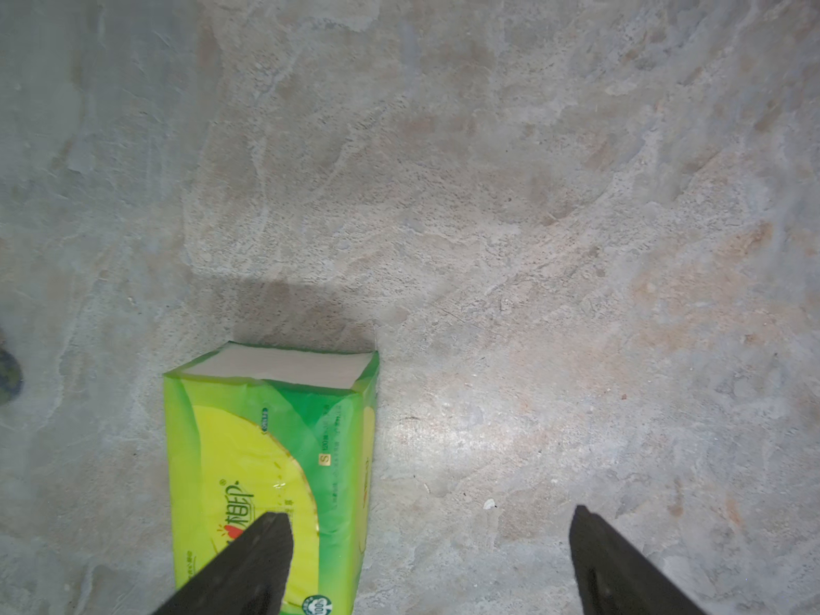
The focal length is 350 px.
The lateral shift required before the jaws line up with the green pack is 0.077 meters left.
Only counting the approach direction, the green pack is forward of the fingertip plane by 0.066 meters.
